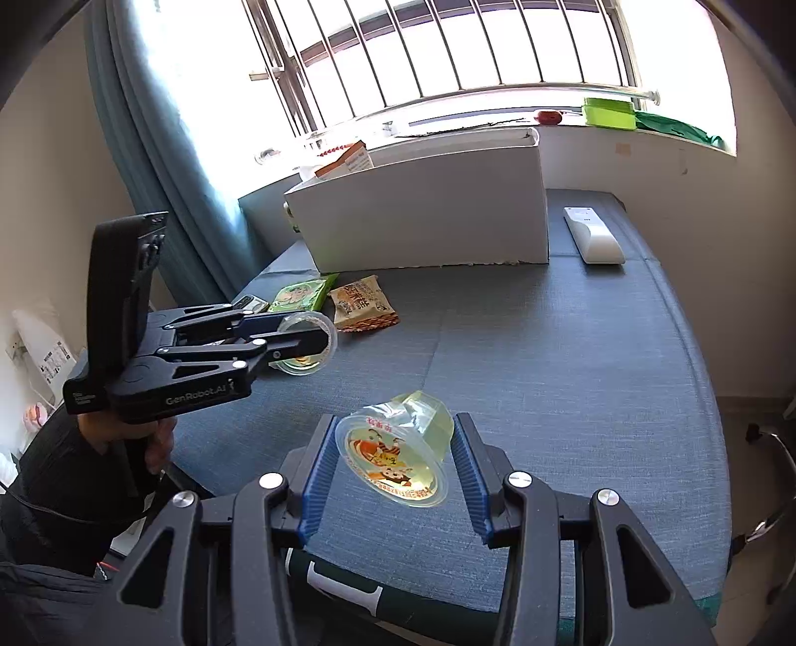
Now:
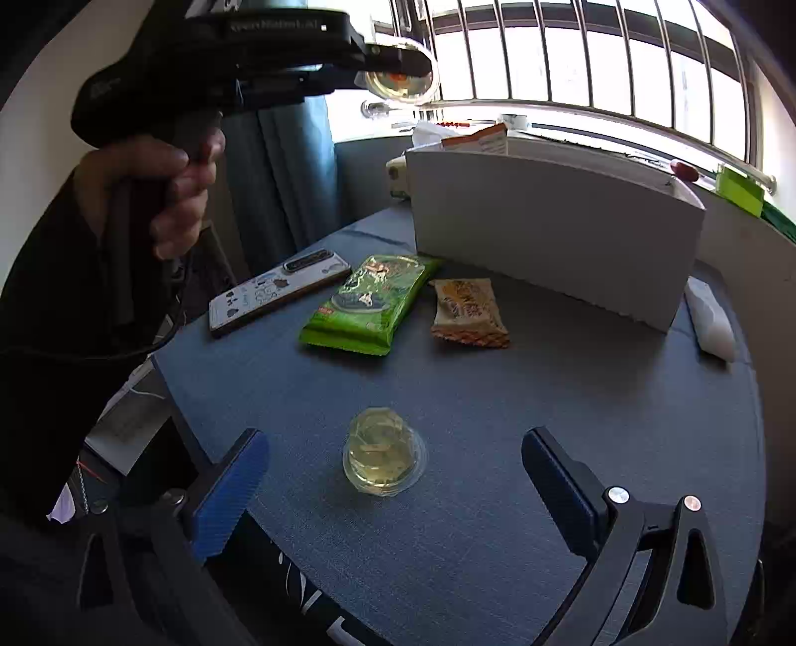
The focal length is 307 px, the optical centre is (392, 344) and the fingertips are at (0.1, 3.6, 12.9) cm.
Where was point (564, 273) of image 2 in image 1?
[437, 248]
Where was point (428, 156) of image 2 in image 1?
[304, 193]
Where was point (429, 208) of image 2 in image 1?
[316, 236]
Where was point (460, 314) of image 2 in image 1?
[352, 310]
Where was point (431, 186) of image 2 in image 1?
[314, 218]
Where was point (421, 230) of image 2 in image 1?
[317, 255]
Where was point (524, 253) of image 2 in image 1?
[399, 244]
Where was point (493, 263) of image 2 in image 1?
[381, 262]
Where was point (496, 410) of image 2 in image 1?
[394, 372]
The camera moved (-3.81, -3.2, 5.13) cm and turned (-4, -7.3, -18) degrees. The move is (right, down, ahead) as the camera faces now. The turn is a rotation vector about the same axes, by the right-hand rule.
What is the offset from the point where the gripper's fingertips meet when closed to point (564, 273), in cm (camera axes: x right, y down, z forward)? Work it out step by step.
In image 1: (437, 248)
Lens distortion: too large to triangulate
Depth by eye ≈ 23.9 cm
Right of the camera ≈ 15.5 cm
Down from the camera ≈ -6.3 cm
Offset = (right, down, depth) - fingertips = (15.5, -6.3, 23.9) - (0.1, 3.6, 12.9) = (15.4, -9.9, 11.0) cm
Between the fingers? no
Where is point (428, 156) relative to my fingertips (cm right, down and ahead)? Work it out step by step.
In image 1: (304, 193)
Lens distortion: too large to triangulate
Depth by eye ≈ 25.3 cm
Right of the camera ≈ 3.4 cm
Down from the camera ≈ -18.0 cm
Offset = (right, down, depth) - fingertips = (3.4, -18.0, 25.3) - (0.1, 3.6, 12.9) = (3.3, -21.6, 12.4) cm
Between the fingers? no
